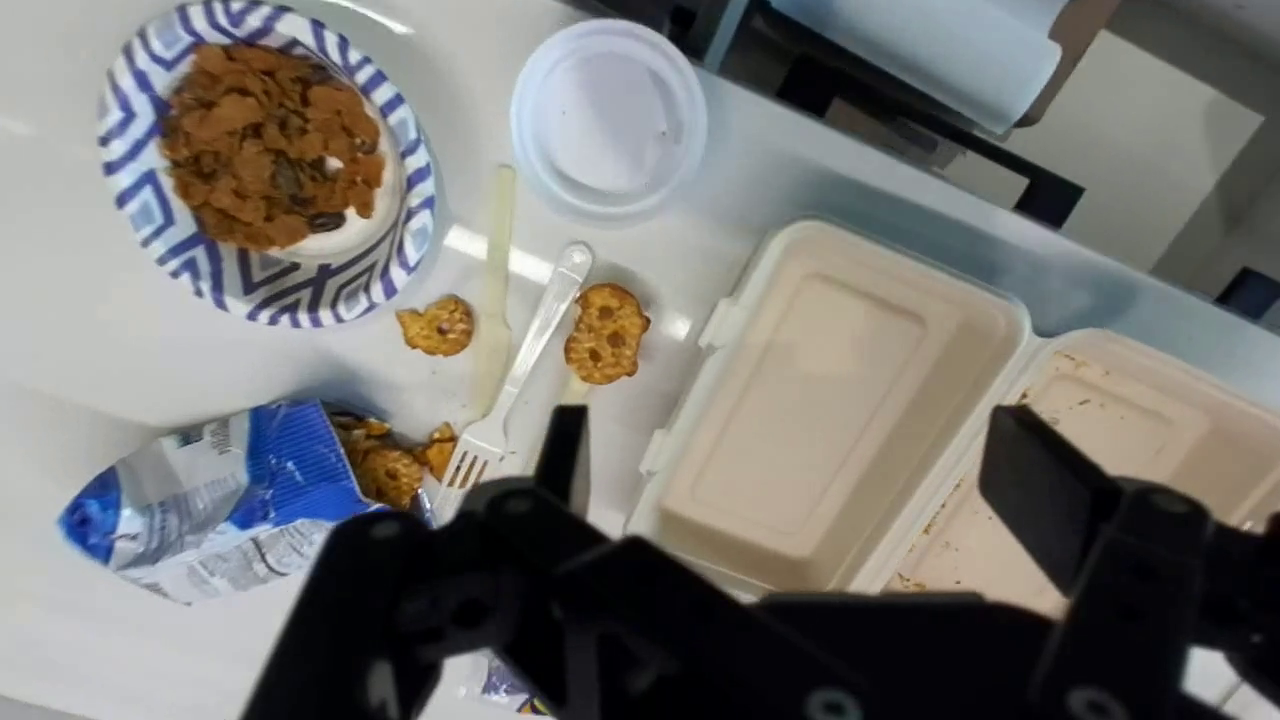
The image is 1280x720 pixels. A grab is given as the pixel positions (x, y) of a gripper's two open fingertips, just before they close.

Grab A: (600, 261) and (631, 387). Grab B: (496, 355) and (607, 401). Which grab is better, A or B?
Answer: A

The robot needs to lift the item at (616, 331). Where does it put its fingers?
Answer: [[552, 316], [660, 342]]

